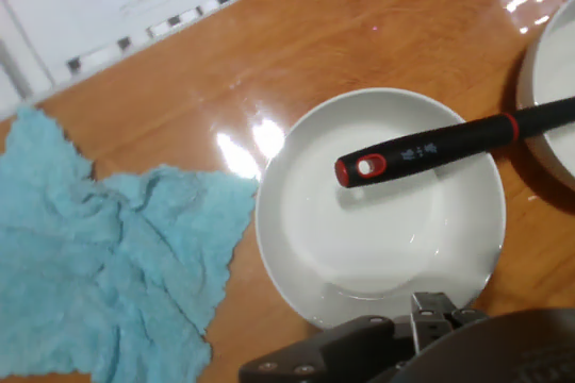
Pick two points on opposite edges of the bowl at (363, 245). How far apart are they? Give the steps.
Actual size ≈ 17.9 cm
Edge pixels: (256, 222), (501, 185)
Size in the image = √((501 - 256)² + (222 - 185)²) = 248 px
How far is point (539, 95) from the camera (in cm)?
42.9
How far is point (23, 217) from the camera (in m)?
0.39
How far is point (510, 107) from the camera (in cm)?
44.5
